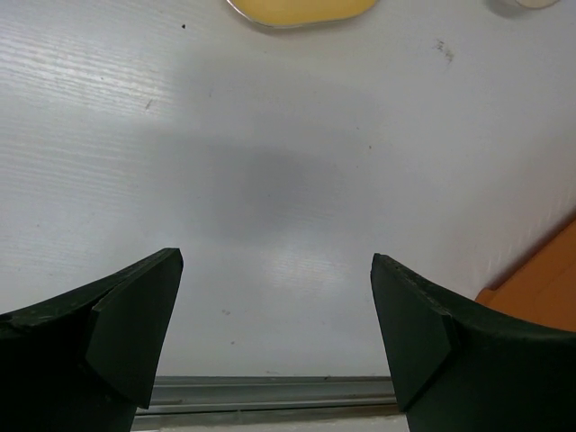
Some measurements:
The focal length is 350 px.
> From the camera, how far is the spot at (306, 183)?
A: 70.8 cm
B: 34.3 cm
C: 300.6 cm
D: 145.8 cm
B
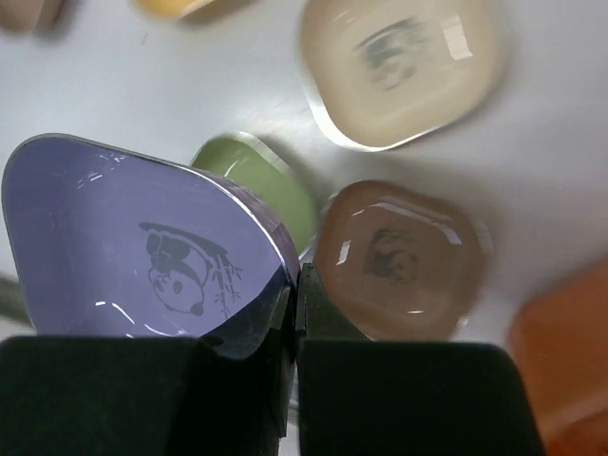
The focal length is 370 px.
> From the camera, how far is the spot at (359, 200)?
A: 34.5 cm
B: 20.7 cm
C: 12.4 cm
A
